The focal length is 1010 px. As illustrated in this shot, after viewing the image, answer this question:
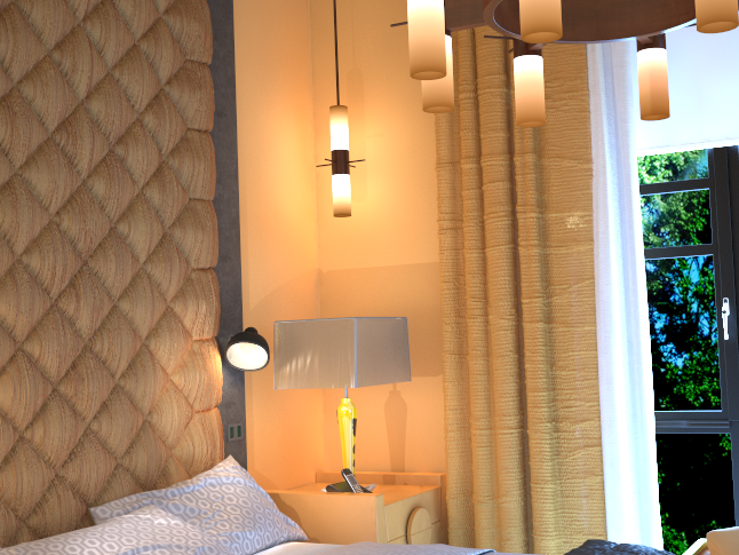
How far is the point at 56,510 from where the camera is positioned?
353cm

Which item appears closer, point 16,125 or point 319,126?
point 16,125

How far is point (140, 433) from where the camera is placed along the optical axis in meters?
3.93

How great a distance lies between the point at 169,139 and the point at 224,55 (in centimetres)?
61

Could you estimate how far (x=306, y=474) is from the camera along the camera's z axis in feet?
16.4

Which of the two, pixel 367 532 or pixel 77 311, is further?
pixel 367 532

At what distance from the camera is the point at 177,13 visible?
4.25m

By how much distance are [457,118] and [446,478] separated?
65.0 inches

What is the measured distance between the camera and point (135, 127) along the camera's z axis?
401cm

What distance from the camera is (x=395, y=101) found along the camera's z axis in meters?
5.01

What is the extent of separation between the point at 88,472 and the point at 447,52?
6.52 ft

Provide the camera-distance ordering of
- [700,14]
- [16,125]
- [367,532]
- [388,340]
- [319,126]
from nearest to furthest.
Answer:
1. [700,14]
2. [16,125]
3. [367,532]
4. [388,340]
5. [319,126]

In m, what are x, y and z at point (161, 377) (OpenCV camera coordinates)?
(-0.80, 0.39, 4.02)

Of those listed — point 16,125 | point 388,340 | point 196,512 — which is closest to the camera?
point 16,125

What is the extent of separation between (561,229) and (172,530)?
2046 millimetres

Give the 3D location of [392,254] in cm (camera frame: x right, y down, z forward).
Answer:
(12, -11, 499)

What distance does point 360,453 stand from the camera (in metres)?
5.04

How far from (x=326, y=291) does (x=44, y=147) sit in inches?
73.8

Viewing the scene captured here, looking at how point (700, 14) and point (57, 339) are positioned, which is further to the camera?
point (57, 339)

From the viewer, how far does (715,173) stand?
14.6 feet

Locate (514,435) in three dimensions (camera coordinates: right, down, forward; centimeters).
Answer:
(63, 69, 441)

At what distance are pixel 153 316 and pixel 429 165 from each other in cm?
160

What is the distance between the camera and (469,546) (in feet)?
15.0
